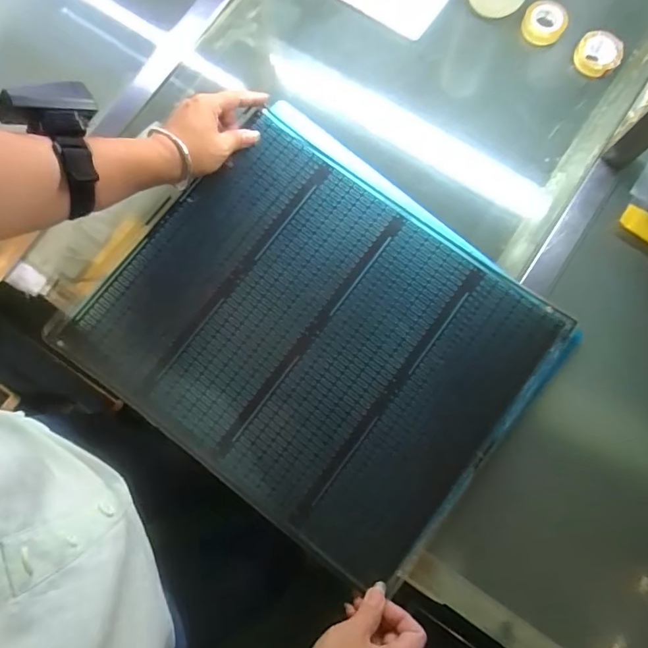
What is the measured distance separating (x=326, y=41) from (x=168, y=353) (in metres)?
0.420

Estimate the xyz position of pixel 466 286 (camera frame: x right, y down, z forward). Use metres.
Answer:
(0.154, -0.040, 0.516)

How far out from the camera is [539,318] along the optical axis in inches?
19.75

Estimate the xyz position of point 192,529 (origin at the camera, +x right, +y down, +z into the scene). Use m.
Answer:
(-0.232, 0.362, 0.842)

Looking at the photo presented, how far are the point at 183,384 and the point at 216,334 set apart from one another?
6.3 centimetres

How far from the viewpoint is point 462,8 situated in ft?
1.881

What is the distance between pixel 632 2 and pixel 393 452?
609mm

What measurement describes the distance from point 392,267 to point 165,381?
27.3cm

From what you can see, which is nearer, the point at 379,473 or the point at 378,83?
the point at 379,473

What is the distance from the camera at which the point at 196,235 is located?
1.710 ft

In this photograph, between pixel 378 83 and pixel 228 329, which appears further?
pixel 378 83

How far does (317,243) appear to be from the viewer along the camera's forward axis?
1.740 ft

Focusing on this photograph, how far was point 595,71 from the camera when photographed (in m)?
0.560

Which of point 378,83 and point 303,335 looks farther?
point 378,83

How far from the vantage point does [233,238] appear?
0.525m

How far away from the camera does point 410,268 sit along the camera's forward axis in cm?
52.3

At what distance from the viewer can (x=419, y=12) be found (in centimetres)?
62.5

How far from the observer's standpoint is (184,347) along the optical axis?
51.0 cm

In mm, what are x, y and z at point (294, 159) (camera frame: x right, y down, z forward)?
(-34, -188, 547)

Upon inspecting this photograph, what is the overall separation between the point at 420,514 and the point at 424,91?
18.91 inches

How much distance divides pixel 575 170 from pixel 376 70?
0.861ft
